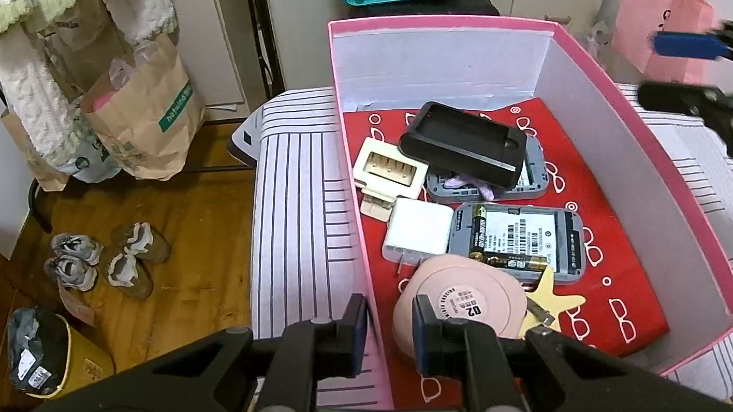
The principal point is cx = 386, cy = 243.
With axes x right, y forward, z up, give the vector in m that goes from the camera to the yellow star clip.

[0.104, 0.226, -0.058]

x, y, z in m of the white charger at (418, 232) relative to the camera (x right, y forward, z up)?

[0.021, 0.259, -0.013]

